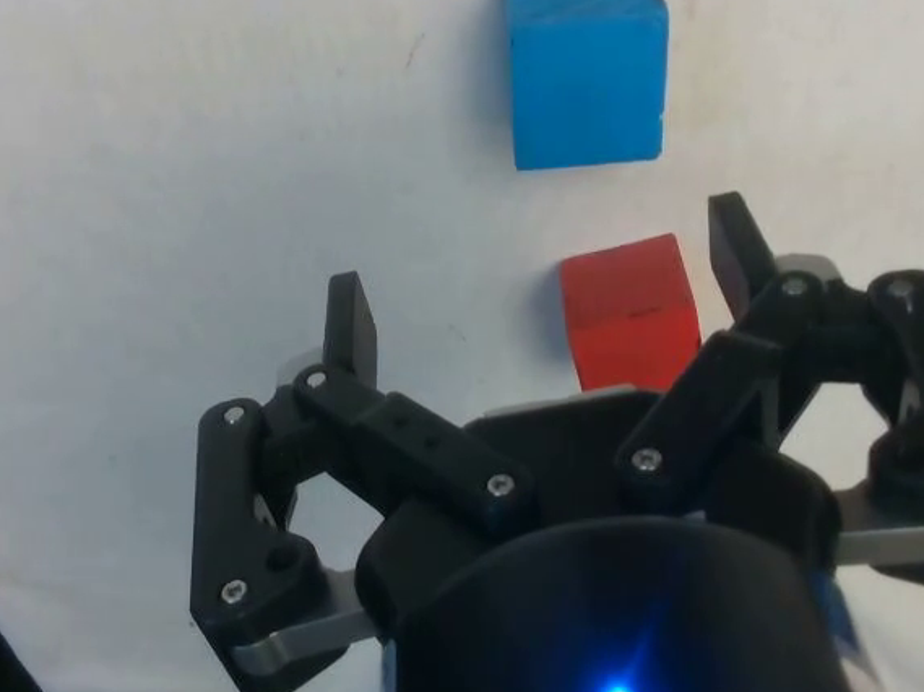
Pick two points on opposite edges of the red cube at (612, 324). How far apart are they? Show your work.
Physical span ≈ 4.8 cm
Edges: (567, 335), (693, 305)
Span in the image = √((693 − 567)² + (335 − 305)²) = 130 px
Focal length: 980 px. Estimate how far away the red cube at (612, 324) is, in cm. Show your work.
Distance from the camera = focal length × physical span / span in the image = 980 × 4.8 / 130 = 36.2 cm
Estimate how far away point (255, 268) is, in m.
0.427
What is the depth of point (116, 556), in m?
0.563
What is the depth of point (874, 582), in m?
0.548
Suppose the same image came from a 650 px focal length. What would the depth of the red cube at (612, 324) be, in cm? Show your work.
Distance from the camera = focal length × physical span / span in the image = 650 × 4.8 / 130 = 24.0 cm
